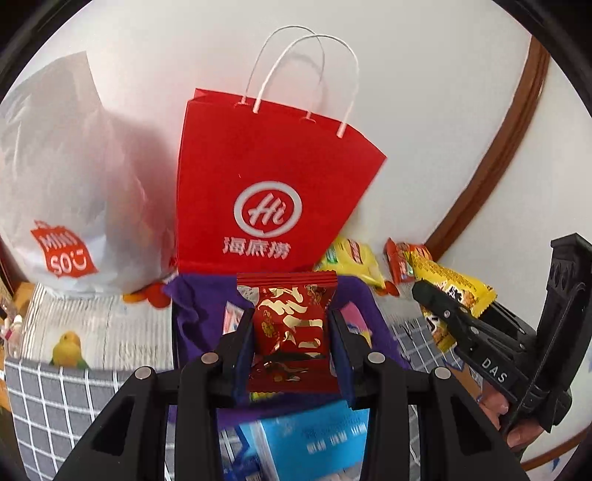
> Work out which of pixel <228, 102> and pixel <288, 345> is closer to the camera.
Pixel <288, 345>.
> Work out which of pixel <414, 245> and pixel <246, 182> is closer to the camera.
Pixel <246, 182>.
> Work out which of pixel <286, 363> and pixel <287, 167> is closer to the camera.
Pixel <286, 363>.
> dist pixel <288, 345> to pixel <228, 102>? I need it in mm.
~290 mm.
